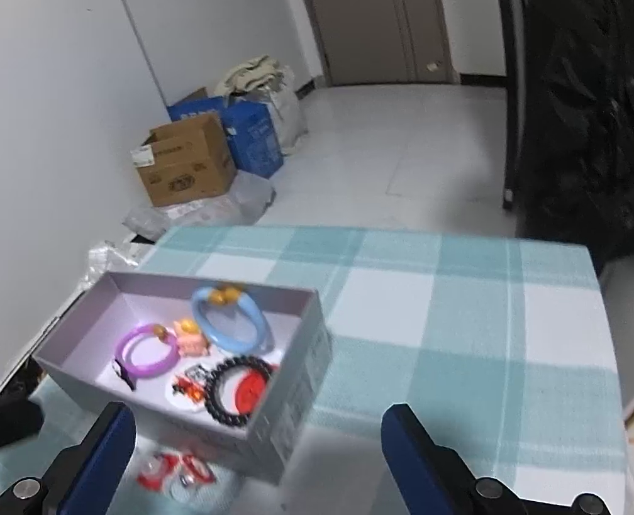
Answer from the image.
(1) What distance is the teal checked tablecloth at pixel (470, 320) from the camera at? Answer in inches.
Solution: 10.1 inches.
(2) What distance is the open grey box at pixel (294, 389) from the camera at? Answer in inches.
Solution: 7.7 inches.
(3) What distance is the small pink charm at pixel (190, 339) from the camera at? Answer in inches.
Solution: 10.4 inches.
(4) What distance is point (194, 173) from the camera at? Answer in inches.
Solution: 43.6 inches.
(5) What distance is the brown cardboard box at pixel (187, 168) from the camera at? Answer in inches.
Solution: 43.2 inches.
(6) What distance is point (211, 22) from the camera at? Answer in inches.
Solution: 57.1 inches.
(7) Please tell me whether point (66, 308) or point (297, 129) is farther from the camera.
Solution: Point (297, 129).
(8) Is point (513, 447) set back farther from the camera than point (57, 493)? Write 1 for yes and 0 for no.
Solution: 1
